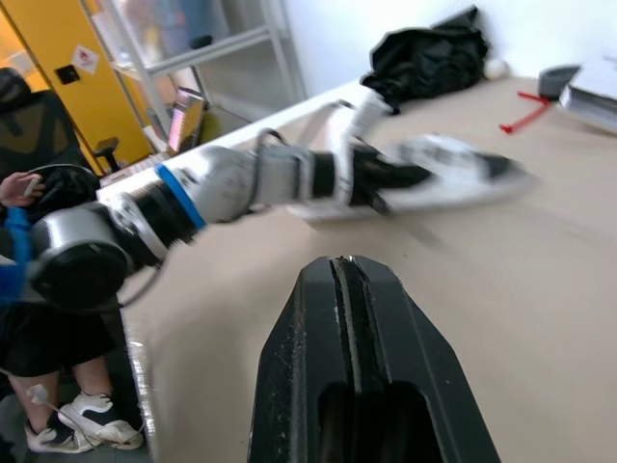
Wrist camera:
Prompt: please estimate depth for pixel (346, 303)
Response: About 2.8 inches

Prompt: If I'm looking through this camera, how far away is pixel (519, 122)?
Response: About 21.3 inches

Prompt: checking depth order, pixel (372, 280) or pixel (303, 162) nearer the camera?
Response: Pixel (372, 280)

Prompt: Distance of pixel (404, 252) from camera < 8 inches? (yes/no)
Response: No

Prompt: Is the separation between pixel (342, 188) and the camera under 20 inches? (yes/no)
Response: Yes

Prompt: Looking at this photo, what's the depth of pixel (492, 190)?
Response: About 16.0 inches

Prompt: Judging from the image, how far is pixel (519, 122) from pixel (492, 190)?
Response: About 8.0 inches

